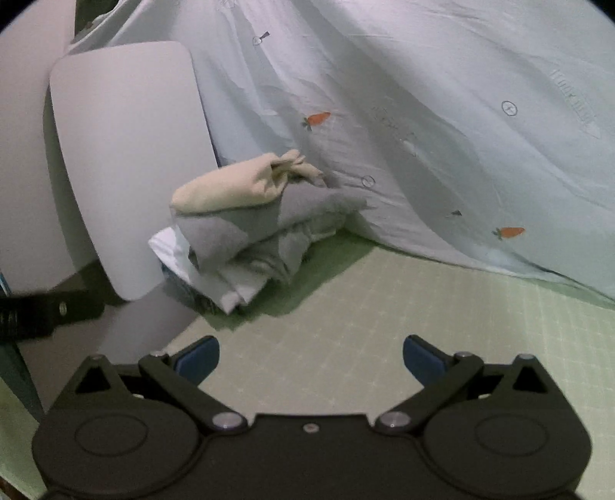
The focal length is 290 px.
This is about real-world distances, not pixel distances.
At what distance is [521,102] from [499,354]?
1.328 ft

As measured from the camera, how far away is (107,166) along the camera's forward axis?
442mm

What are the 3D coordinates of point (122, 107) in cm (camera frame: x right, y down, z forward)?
(-40.4, -33.3, 43.7)

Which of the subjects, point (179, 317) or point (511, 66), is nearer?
point (511, 66)

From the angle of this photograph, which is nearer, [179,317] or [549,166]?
[549,166]

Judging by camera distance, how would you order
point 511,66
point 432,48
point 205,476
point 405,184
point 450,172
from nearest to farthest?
point 205,476 < point 511,66 < point 432,48 < point 450,172 < point 405,184

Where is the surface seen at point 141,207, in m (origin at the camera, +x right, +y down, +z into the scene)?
(-0.368, -0.120, 0.523)

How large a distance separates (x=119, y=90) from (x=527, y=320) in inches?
36.88

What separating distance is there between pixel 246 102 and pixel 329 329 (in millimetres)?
543

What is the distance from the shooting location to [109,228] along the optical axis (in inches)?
18.50

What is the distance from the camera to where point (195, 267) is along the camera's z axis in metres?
0.436

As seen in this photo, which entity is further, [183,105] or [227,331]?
[183,105]

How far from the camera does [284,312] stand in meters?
0.489

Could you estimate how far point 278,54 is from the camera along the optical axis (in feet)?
1.662

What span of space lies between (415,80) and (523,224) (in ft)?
1.051

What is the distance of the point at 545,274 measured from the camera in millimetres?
444

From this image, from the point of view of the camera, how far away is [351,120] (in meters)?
0.532

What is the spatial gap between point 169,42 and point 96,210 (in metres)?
0.451

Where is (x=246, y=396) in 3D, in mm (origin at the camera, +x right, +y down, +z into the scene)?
(-91, 180, 351)

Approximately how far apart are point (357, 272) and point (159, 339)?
404 mm

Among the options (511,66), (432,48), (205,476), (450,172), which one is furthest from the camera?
(450,172)

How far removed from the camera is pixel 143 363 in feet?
0.244

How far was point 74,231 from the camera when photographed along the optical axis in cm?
52.7
